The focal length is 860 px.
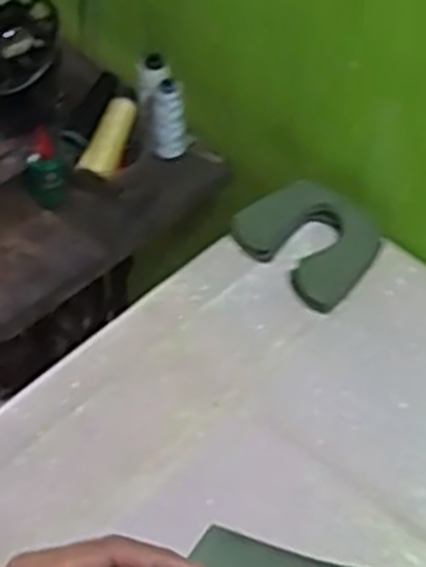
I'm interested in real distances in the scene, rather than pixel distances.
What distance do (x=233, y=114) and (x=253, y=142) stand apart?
5.0 centimetres

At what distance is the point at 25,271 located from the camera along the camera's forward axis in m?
1.03

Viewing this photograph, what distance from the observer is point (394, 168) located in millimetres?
1006

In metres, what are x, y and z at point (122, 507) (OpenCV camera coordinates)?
(-0.087, 0.214, 0.847)

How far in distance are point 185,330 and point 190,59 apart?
1.381ft

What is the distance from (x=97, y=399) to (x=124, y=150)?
13.85 inches

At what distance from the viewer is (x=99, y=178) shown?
1094 millimetres

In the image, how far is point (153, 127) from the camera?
1114 mm

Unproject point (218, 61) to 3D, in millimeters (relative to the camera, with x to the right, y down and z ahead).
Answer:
(8, -303, 1152)

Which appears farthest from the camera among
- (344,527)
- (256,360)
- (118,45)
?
(118,45)

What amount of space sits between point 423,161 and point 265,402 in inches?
12.56

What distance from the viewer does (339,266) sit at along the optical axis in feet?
3.29

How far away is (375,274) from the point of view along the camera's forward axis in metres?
1.04

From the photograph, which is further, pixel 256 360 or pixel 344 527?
pixel 256 360

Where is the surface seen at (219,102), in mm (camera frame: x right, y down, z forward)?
(10, -257, 1201)

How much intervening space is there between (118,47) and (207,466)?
0.65 meters

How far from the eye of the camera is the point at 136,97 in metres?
1.13

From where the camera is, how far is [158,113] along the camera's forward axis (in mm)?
1096

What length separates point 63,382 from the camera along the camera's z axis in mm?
927

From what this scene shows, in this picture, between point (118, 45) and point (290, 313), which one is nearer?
point (290, 313)

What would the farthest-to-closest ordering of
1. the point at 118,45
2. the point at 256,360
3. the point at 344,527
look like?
the point at 118,45 → the point at 256,360 → the point at 344,527

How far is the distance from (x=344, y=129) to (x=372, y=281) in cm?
18.5

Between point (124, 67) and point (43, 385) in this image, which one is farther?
point (124, 67)
